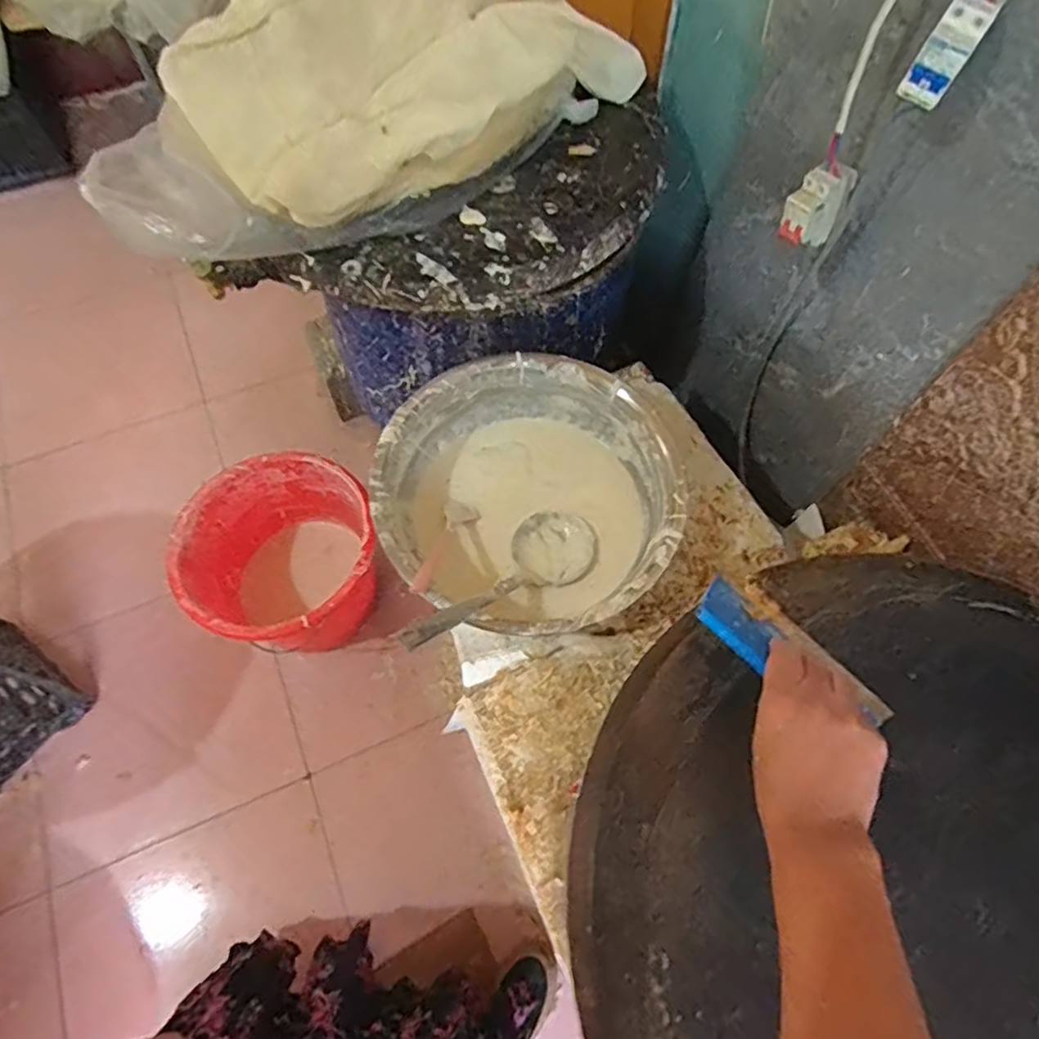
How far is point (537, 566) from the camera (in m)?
0.754
